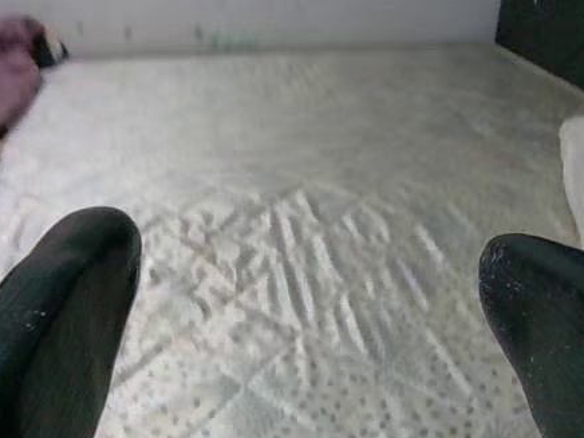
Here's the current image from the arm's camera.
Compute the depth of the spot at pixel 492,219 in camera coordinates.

About 75.3 centimeters.

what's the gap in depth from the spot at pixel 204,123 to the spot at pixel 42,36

Something like 21.5 centimeters.

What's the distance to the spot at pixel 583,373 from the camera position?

Estimated at 7.3 centimeters.

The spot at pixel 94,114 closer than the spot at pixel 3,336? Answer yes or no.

no

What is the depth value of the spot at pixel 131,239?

9.9 centimeters or so.

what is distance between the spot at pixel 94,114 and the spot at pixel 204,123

Just about 21.9 centimeters.

